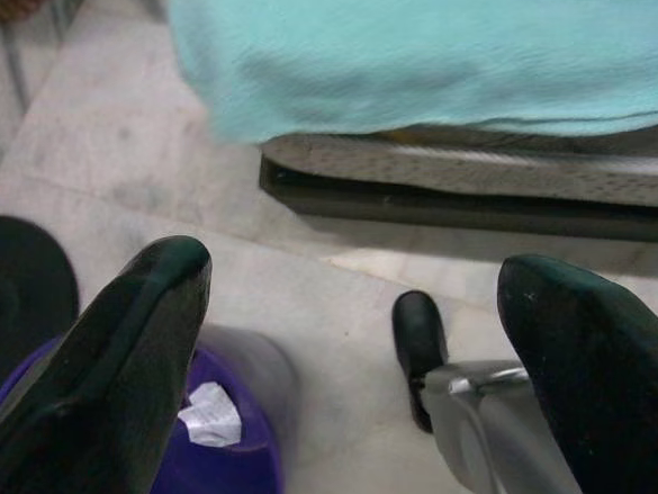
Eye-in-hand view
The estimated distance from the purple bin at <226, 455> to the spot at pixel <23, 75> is 715 mm.
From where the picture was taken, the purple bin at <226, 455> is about 628 mm away.
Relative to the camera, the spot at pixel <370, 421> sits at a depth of 643 mm.
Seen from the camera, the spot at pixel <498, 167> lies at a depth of 311 mm.
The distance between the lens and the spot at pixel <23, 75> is 779 mm.
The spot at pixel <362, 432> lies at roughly 643 mm from the camera.
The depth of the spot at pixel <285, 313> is 674 mm.
